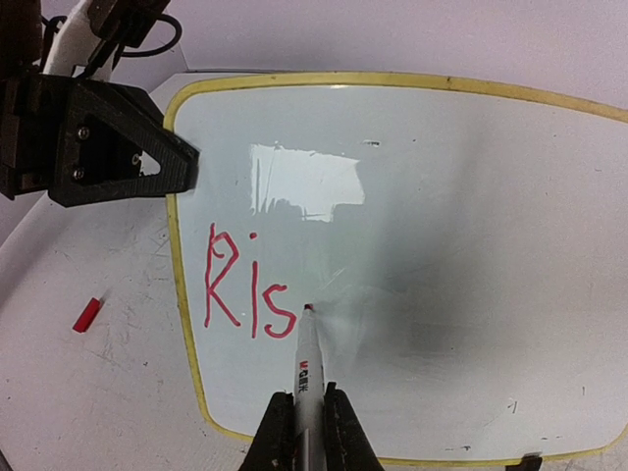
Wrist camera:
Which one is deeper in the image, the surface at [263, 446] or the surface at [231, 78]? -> surface at [231, 78]
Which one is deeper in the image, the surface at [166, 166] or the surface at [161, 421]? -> surface at [161, 421]
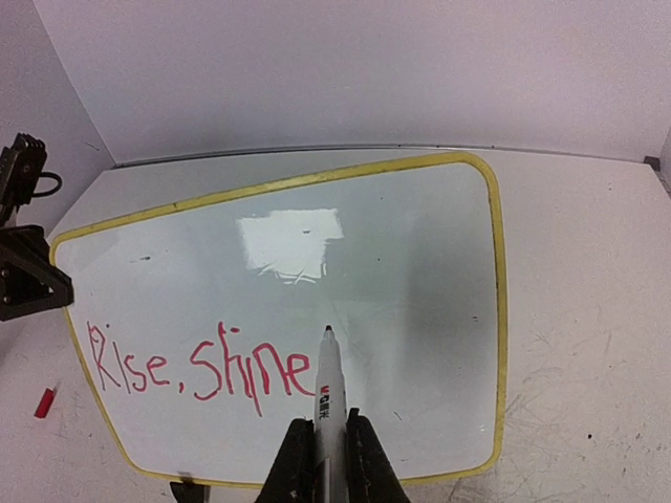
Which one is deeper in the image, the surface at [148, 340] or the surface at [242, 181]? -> surface at [242, 181]
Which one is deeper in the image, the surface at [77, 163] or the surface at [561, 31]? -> surface at [77, 163]
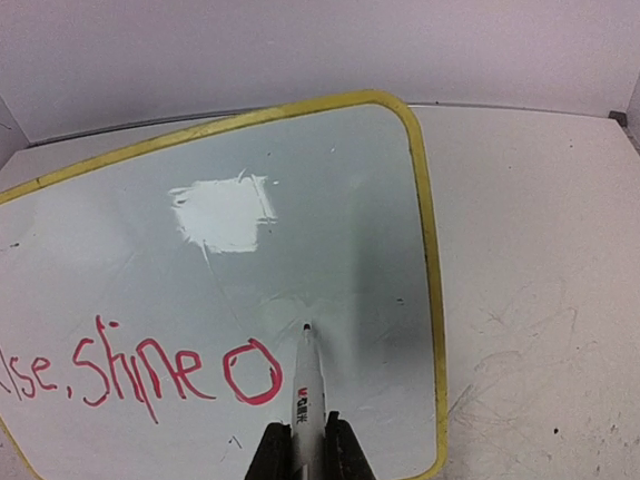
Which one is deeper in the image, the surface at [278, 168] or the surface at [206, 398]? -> surface at [206, 398]
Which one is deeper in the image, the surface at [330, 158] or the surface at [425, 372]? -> surface at [425, 372]
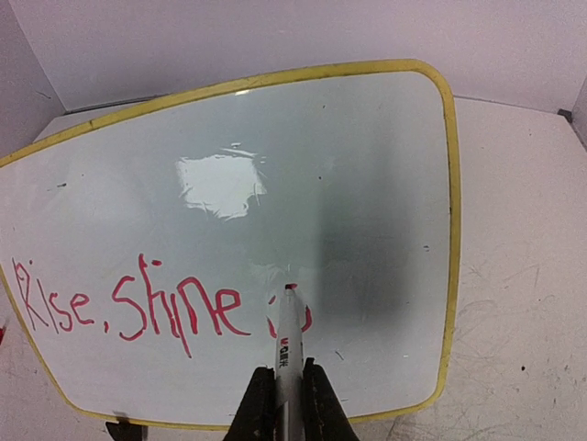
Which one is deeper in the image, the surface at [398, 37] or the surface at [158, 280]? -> surface at [398, 37]
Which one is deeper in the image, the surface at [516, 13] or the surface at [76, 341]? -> surface at [516, 13]
